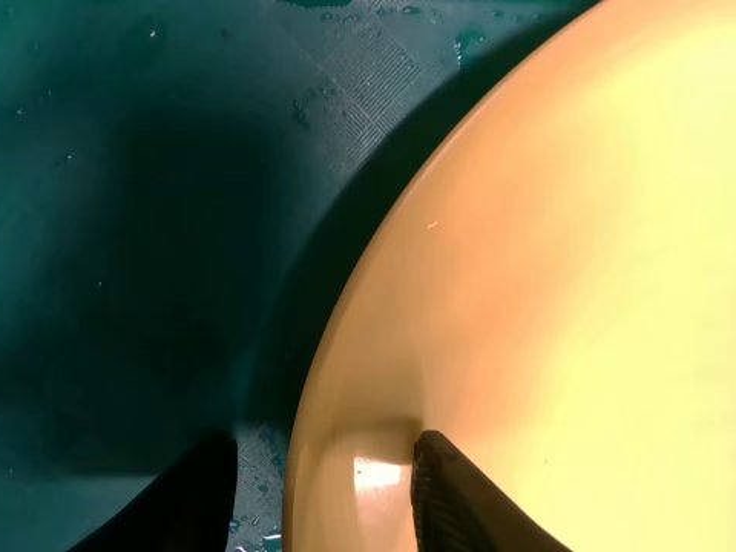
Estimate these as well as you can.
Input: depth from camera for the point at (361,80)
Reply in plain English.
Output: The depth of the point at (361,80) is 8.4 centimetres.
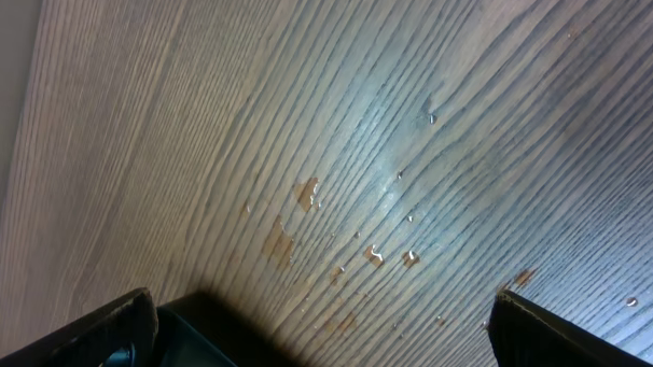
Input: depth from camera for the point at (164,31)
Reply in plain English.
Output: The depth of the point at (164,31) is 28.9 centimetres.
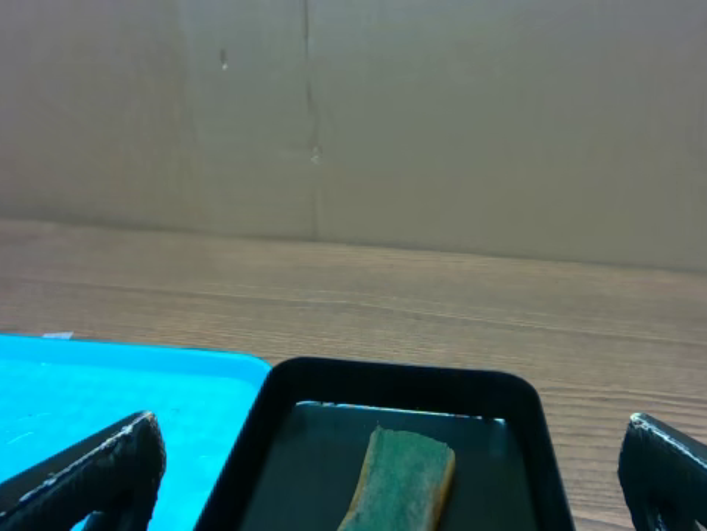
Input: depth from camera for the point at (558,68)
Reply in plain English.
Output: The depth of the point at (558,68) is 51.3 centimetres.
